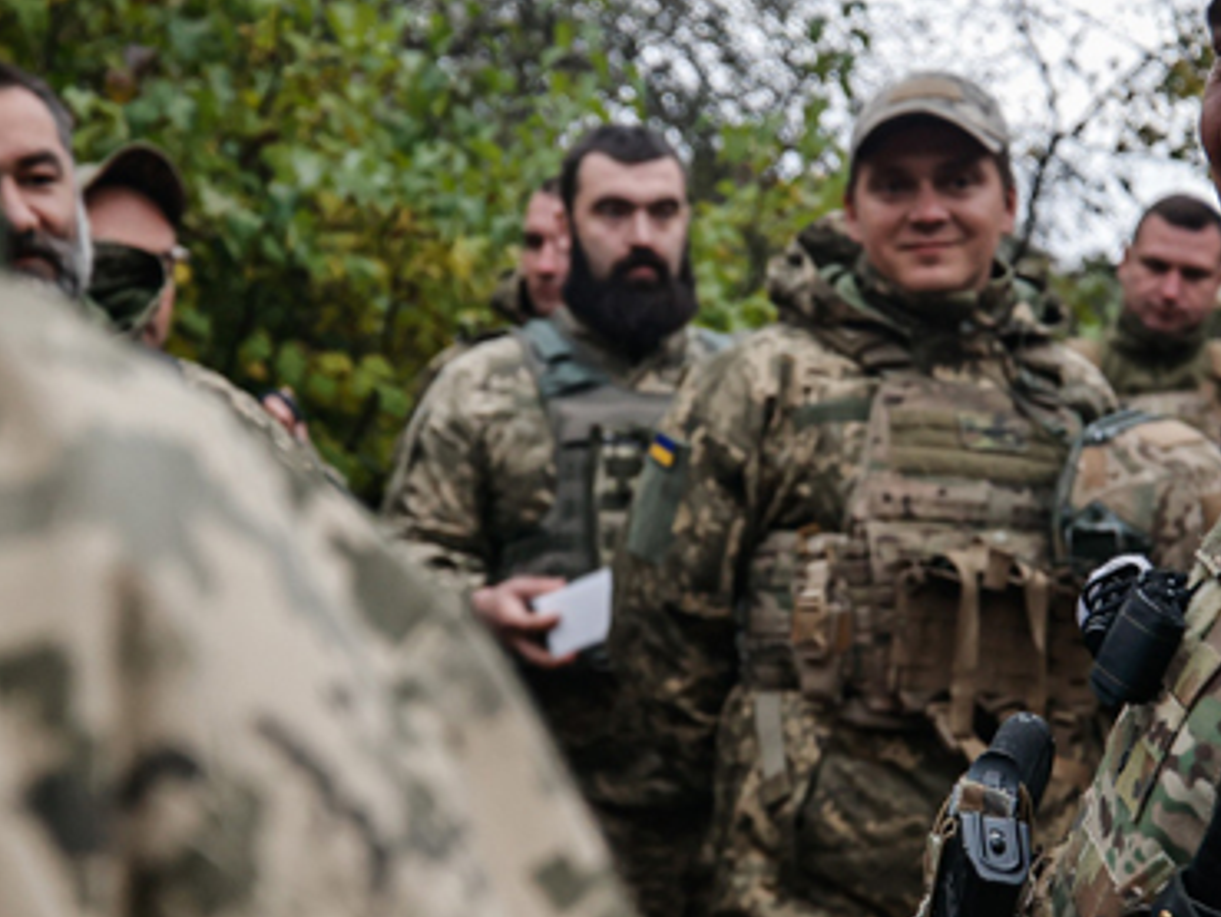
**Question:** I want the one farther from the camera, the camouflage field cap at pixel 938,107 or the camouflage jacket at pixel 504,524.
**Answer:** The camouflage jacket

